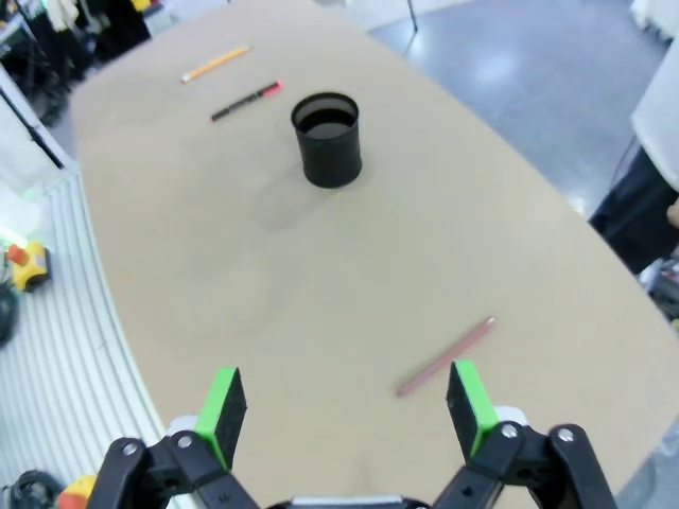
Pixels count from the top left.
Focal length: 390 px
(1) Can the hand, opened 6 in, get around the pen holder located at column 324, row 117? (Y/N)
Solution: Y
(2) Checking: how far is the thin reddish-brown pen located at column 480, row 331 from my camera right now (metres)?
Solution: About 0.409 m.
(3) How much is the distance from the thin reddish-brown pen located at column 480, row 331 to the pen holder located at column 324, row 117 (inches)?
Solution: approx 12.8 in
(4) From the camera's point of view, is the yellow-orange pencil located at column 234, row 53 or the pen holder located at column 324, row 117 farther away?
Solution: It's the yellow-orange pencil.
